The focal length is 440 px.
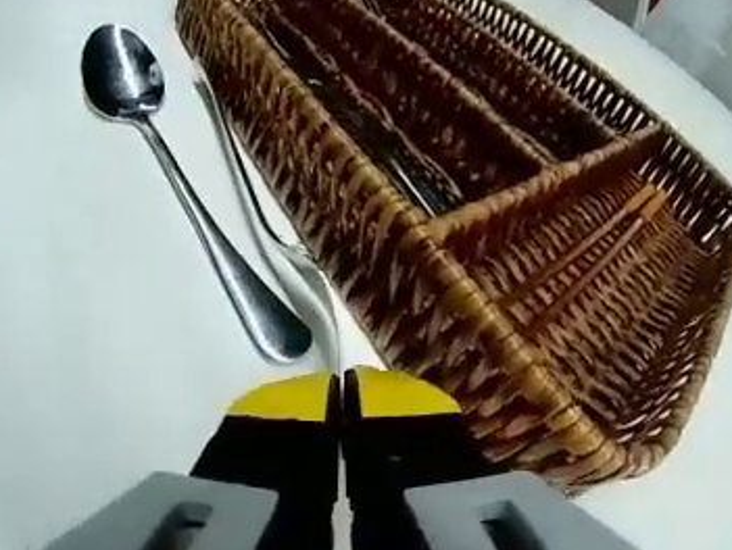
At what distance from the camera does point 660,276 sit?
0.712 ft

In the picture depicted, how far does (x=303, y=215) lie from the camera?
6.62 inches

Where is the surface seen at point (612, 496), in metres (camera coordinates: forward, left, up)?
(0.143, -0.098, -0.097)

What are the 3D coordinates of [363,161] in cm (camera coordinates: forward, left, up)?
(13.1, 0.0, 3.4)

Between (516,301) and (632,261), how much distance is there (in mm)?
97

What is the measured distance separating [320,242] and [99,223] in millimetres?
88

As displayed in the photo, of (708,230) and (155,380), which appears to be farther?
(708,230)

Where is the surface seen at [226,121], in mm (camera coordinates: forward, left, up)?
(203, 70, 75)

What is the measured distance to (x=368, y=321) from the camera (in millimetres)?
155

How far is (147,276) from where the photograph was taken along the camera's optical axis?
0.144 m

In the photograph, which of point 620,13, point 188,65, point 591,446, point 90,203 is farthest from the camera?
point 620,13

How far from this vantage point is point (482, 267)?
0.603 ft

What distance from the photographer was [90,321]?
0.126 meters

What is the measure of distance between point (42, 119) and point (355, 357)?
18.5 cm

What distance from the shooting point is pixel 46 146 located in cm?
15.8

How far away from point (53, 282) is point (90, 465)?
0.220 feet

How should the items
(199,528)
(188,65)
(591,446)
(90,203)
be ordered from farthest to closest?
(188,65), (90,203), (591,446), (199,528)

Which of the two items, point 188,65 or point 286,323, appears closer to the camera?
point 286,323

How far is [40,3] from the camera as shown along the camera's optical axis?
22.3 centimetres

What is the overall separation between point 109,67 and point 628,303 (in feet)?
0.940

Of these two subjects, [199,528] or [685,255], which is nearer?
[199,528]

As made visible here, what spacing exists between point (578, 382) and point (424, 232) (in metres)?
0.102

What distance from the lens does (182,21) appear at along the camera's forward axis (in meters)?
0.226
